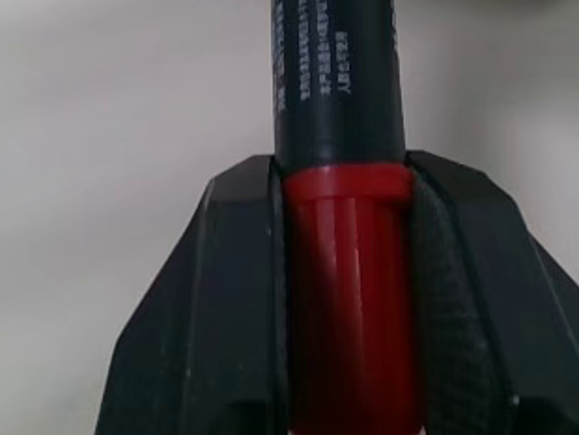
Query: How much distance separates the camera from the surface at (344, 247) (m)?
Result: 0.082 m
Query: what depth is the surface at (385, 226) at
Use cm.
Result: 8.4 cm
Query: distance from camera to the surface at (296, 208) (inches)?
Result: 3.4 in
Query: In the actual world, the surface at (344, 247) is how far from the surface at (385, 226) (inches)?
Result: 0.2 in
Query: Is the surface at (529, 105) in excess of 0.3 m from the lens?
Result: No
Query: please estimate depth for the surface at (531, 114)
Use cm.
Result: 15.5 cm
